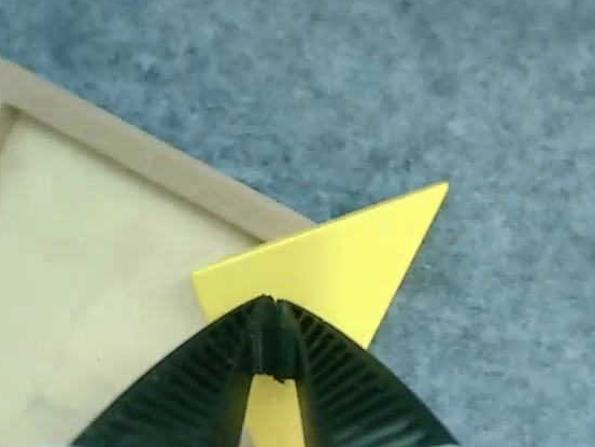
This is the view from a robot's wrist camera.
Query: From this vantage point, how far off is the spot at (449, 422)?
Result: Approximately 5.5 inches
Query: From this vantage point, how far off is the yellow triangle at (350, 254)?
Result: Approximately 4.8 inches
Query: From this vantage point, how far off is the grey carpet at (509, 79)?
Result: Approximately 4.9 inches
